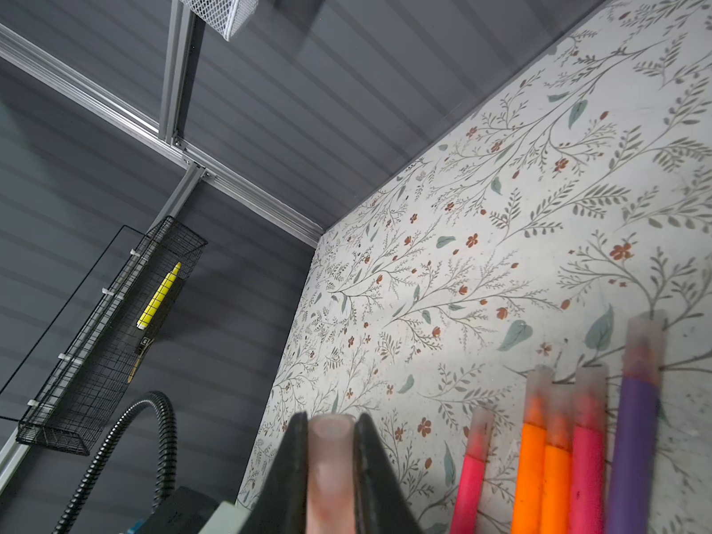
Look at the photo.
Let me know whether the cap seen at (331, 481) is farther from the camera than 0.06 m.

yes

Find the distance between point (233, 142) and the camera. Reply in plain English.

It's roughly 0.702 m from the lens.

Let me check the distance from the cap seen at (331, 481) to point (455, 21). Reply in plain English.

I'd say 0.541 m.

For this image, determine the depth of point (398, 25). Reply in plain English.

The depth is 0.447 m.

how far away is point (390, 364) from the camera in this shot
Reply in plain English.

Point (390, 364) sits about 0.387 m away.

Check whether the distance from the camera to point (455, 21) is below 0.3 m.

no

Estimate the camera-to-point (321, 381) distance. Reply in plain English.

0.503 m.

